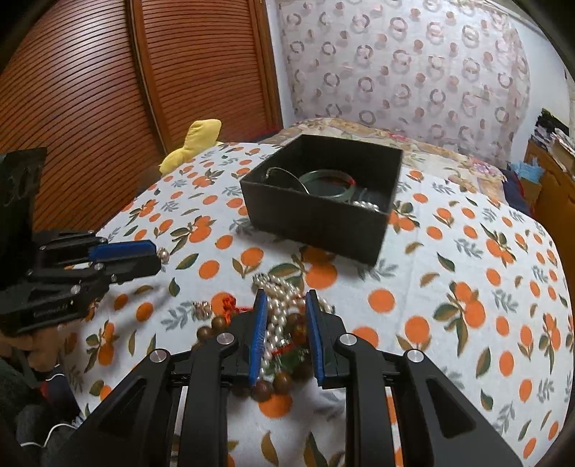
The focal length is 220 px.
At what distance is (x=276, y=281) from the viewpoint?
17.4 cm

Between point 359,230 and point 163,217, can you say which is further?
point 163,217

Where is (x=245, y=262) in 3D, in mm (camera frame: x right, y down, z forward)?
(-36, 18, 197)

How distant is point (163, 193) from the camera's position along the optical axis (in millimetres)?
324

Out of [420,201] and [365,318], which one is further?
[420,201]

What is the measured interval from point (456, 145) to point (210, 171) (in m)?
2.06

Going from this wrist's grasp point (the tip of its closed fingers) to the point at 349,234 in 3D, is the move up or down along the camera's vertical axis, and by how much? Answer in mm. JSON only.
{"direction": "up", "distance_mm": 42}

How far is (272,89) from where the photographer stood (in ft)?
3.85

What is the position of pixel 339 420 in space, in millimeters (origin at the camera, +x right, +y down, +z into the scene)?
(32, 107, 98)

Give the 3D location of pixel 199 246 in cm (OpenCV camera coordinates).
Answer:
(-9.1, 0.4, 21.9)

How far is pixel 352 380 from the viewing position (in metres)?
0.06

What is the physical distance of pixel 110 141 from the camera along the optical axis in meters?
0.54

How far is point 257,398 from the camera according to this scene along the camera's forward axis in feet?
0.38

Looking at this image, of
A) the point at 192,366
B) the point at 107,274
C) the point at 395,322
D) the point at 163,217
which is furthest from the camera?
the point at 163,217

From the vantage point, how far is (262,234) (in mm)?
220

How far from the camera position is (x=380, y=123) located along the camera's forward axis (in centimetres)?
168.8

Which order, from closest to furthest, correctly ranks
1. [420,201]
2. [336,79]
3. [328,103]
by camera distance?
[420,201]
[336,79]
[328,103]

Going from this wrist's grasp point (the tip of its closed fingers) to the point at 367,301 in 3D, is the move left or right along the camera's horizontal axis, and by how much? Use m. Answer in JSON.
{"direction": "right", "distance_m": 0.060}

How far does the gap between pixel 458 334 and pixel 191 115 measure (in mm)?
1046

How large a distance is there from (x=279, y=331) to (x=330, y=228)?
0.09 meters

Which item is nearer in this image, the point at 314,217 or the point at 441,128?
the point at 314,217

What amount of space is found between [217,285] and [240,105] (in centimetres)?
112.0

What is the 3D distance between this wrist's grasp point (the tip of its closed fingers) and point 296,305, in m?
0.02

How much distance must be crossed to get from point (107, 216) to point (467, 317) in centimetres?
97.5

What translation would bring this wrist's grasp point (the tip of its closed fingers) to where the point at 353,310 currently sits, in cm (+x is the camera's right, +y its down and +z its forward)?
(4.8, 1.3, 2.2)

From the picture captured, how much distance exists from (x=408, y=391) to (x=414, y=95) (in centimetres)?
209.4

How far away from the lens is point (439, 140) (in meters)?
1.46
